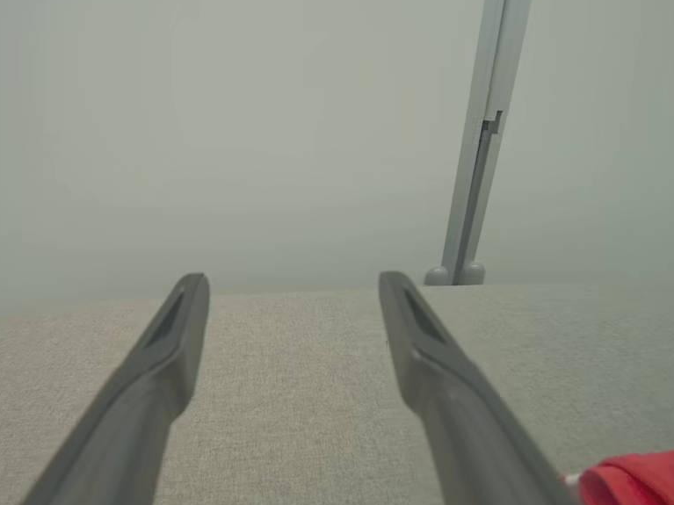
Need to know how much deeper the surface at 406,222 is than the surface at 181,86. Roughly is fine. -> Depth-wise, the surface at 406,222 exceeds the surface at 181,86 by 6 in.
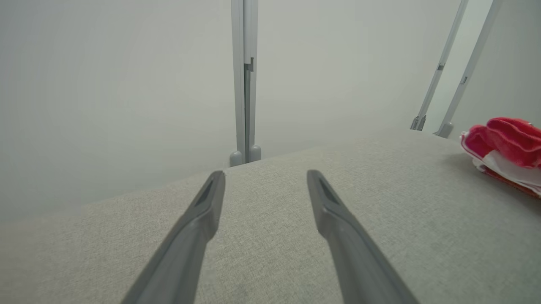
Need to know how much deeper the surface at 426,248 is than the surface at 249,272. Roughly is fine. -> Depth-wise, the surface at 426,248 exceeds the surface at 249,272 by 1 in.
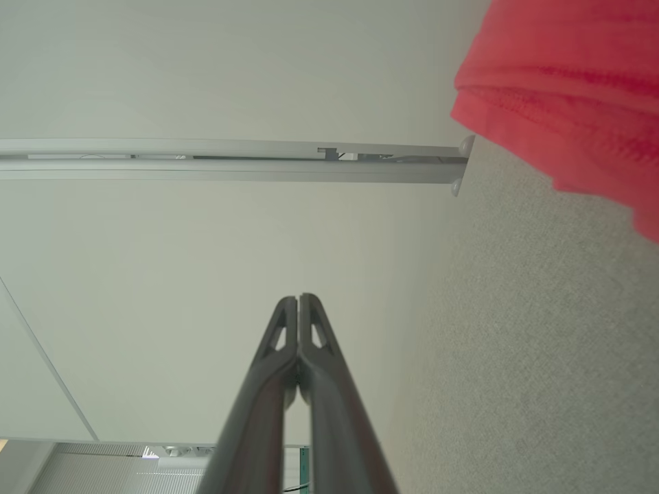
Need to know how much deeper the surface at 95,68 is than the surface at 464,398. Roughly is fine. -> Depth-wise, the surface at 95,68 exceeds the surface at 464,398 by 9 in.
